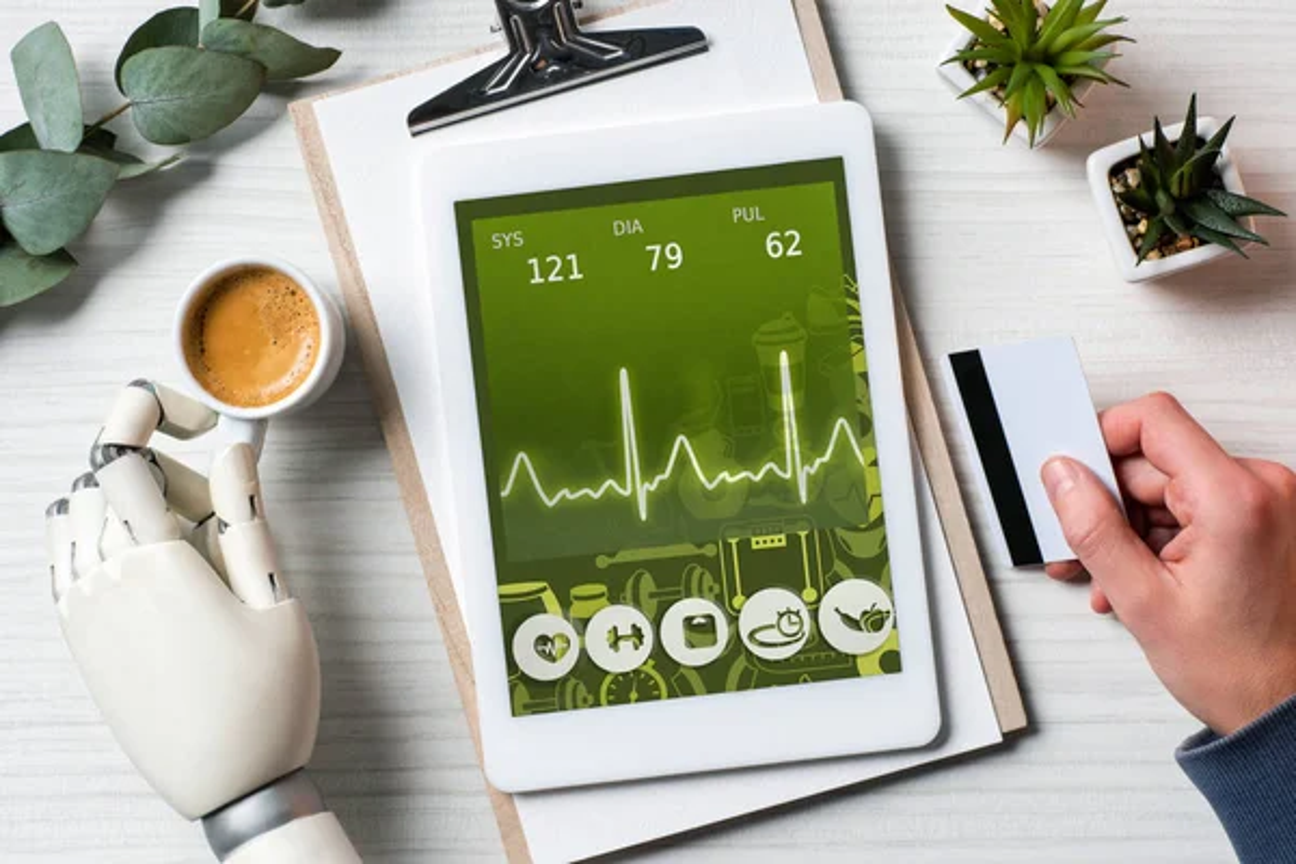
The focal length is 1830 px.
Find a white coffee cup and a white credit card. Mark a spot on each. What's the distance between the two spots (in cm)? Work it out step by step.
White coffee cup: at (307, 387), depth ~ 66.3 cm
White credit card: at (1027, 435), depth ~ 68.9 cm
Difference in the image plane ~ 26.6 cm
Depth difference = 68.9 - 66.3 = 2.6 cm
Distance = sqrt(difference in the image plane**2 + depth difference**2) = sqrt(26.6**2 + 2.6**2) = 26.7 cm
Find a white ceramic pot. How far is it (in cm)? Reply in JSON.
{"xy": [1117, 225], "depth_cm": 67.7}
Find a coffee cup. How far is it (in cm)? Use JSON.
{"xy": [258, 342], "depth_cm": 67.0}
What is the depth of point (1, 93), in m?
0.715
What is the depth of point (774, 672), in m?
0.694
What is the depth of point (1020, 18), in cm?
65.6
